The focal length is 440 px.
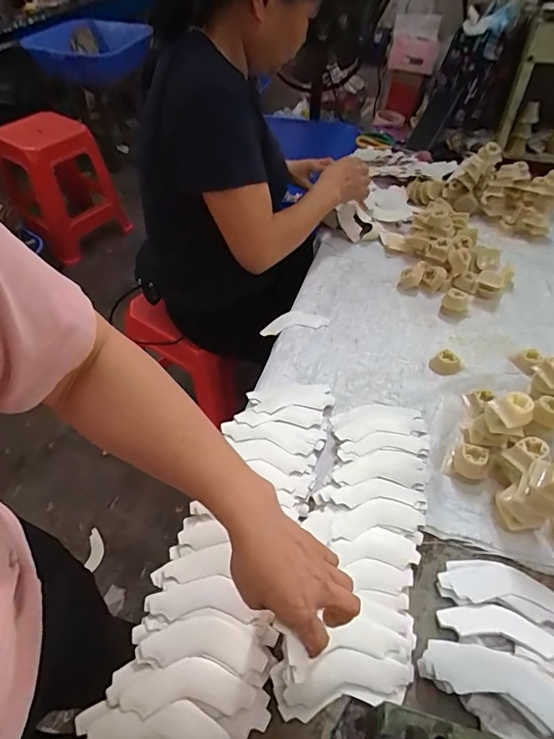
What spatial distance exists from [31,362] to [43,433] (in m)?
1.276

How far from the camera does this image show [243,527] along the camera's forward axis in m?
0.316

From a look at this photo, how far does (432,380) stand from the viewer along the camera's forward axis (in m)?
0.677

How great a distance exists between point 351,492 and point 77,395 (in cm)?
34.4

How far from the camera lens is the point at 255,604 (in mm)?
333

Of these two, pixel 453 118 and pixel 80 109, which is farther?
pixel 80 109

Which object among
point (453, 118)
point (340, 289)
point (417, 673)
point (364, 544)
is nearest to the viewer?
point (417, 673)

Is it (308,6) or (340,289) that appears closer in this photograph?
(308,6)

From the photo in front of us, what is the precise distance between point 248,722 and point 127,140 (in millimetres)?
2701

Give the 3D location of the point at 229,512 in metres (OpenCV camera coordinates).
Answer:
(-0.035, 0.103, 0.318)

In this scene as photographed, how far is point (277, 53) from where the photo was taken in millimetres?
667

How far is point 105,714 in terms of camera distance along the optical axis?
38.6 centimetres

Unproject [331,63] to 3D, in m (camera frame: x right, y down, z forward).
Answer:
(0.175, -0.978, 1.412)

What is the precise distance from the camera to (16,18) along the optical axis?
6.460 feet

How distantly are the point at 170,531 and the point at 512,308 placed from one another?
972mm

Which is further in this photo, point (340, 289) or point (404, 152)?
point (404, 152)

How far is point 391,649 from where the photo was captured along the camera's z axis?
1.403 ft

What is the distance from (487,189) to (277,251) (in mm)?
614

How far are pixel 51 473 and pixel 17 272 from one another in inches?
48.04

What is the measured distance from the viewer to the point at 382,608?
1.489 feet

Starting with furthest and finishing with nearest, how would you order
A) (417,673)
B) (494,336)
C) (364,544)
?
(494,336) → (364,544) → (417,673)

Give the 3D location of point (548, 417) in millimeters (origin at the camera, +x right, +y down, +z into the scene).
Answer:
(341, 60, 554)

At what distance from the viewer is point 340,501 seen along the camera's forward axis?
0.520m
